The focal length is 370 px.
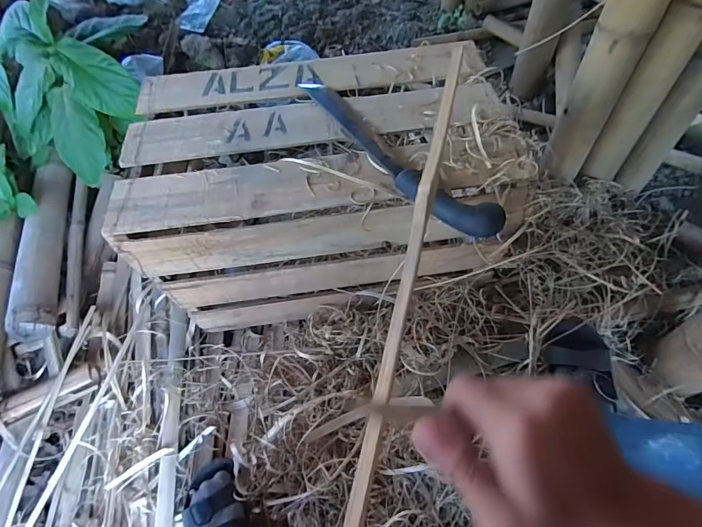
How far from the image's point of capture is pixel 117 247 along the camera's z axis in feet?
1.687

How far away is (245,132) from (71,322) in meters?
0.562

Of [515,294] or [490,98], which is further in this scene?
[515,294]

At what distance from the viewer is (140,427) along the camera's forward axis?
696 millimetres

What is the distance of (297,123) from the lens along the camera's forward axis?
0.580 meters

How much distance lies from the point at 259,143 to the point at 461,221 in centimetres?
32.1

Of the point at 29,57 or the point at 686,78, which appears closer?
the point at 686,78

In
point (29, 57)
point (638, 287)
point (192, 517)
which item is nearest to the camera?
point (192, 517)

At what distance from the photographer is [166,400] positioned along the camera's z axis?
2.387 ft

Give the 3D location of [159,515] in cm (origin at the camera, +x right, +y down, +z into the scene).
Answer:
(-32.1, 42.3, 62.7)

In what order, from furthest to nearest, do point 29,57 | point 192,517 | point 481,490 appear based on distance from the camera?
point 29,57 > point 192,517 > point 481,490

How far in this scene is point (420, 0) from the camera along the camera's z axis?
1.447m

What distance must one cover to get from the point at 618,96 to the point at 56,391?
1163 mm

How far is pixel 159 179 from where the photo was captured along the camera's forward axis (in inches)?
20.93

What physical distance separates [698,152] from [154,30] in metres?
1.781

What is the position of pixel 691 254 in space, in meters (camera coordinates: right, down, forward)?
(0.711, -0.020, 0.787)

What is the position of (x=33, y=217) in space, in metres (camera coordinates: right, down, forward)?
(-0.707, -0.102, 0.830)

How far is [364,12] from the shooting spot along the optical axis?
1.400m

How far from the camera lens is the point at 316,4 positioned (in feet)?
4.729

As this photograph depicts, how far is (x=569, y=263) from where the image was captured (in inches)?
26.39

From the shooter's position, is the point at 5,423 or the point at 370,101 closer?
the point at 370,101

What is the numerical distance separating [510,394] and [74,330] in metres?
0.865

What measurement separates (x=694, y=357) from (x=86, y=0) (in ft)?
6.982
